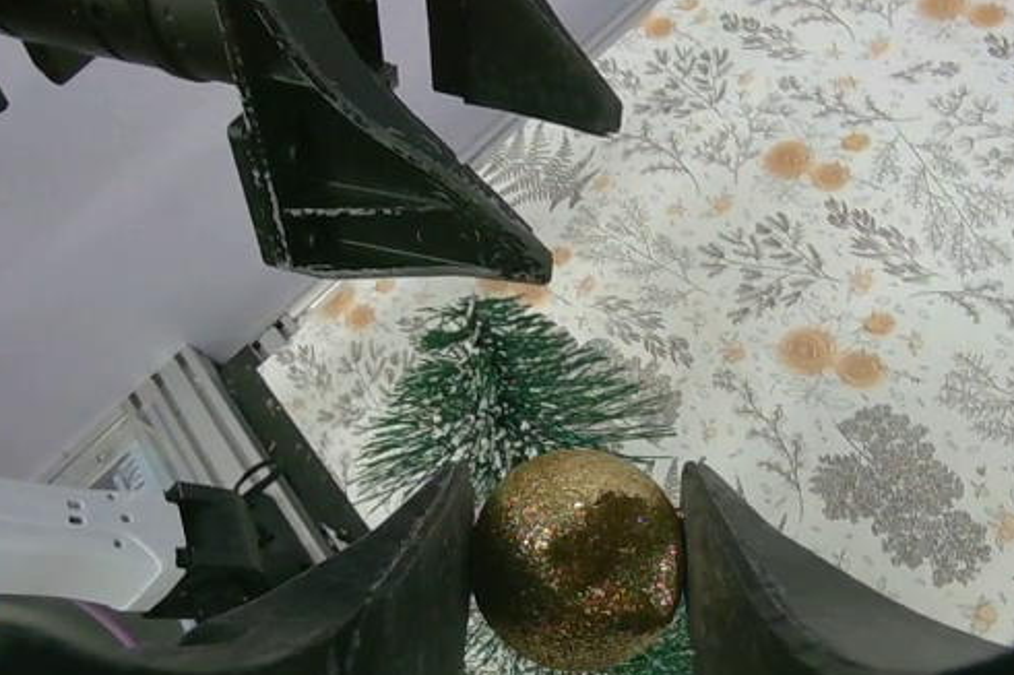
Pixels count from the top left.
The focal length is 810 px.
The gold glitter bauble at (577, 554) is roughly 2.5 centimeters across.
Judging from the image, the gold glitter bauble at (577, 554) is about 3.5 centimeters long.
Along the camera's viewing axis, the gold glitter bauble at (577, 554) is 12.4 centimeters out.
